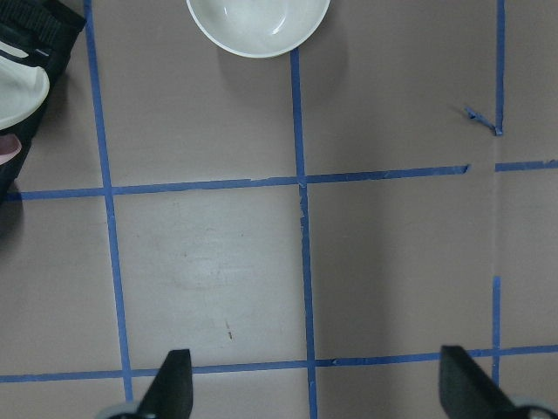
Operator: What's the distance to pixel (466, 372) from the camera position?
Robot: About 12.4 centimeters.
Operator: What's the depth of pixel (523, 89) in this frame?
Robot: About 48.3 centimeters.
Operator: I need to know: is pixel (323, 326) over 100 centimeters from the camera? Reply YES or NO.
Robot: NO.
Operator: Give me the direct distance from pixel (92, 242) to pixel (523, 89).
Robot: About 55.7 centimeters.
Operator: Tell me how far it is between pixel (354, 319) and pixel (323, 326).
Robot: About 4.1 centimeters.
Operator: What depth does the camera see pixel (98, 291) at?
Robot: About 51.3 centimeters.
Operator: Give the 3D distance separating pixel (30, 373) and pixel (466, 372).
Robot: About 57.9 centimeters.
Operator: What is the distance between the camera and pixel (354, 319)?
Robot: About 51.9 centimeters.
